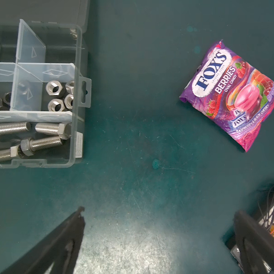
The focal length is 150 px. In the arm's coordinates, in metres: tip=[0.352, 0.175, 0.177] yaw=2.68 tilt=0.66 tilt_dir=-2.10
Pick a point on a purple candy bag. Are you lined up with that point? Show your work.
Purple candy bag: pixel (234, 95)
Spot straight below the gripper: (152, 185)
Gap right in the image ≈ 0.135 m
Gap up in the image ≈ 0.137 m
Image right, in the arm's axes = (cos(yaw), sin(yaw)) = (cos(2.68), sin(2.68)) = (-0.895, 0.445)
Image up, in the arm's axes = (-sin(yaw), cos(yaw)) = (-0.445, -0.895)
Move = gap right × image right + gap up × image up = 0.135 × (-0.895, 0.445) + 0.137 × (-0.445, -0.895) = (-0.182, -0.063) m
Target = tip + move = (0.352, 0.175) + (-0.182, -0.063) = (0.170, 0.112) m
Distance to move = √((-0.182)² + (-0.063)²) = 0.193 m
Lined up (within 0.02 m)? 0.193 ≥ 0.02, so no
